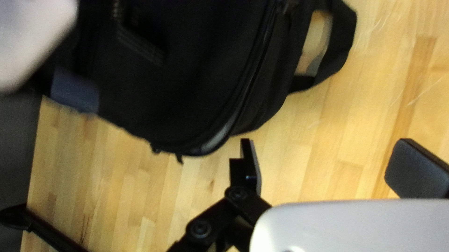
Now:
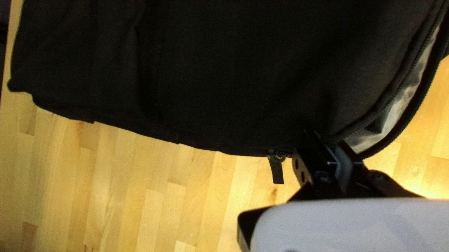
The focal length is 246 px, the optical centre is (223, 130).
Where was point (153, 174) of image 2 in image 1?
[129, 162]
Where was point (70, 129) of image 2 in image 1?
[79, 124]
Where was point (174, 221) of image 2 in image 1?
[141, 201]
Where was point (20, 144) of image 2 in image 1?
[50, 134]
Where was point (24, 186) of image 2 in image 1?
[51, 165]
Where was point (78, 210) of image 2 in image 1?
[81, 186]
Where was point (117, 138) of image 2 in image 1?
[108, 132]
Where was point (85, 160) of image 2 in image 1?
[87, 148]
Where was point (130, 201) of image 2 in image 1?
[114, 182]
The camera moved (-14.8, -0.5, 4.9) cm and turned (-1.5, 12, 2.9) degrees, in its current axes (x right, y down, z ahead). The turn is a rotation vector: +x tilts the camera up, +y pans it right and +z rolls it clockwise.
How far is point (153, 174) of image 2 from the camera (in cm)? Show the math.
In image 1: (129, 162)
Lens distortion: small
With the camera's turn undone = (129, 162) rotated by (1.5, -12, -2.9) degrees = (66, 165)
Disparity in x = 66 - 153 = -87 px
Pixels from centre = 66 - 223 = -157 px
Depth = (focal length · move right - pixels from centre · move ahead) / disparity = (246 · (-14.8) - (-157) · 4.9) / (-87) = (-3640.8 - (-769.3)) / (-87) = -2871.5 / (-87) = 33.0 cm
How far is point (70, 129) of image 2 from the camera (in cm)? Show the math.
In image 1: (79, 124)
Lens distortion: small
With the camera's turn undone = (79, 124) rotated by (1.5, -12, -2.9) degrees = (-2, 126)
Disparity in x = -2 - 70 = -72 px
Pixels from centre = -2 - 223 = -225 px
Depth = (focal length · move right - pixels from centre · move ahead) / disparity = (246 · (-14.8) - (-225) · 4.9) / (-72) = (-3640.8 - (-1102.5)) / (-72) = -2538.3 / (-72) = 35.3 cm
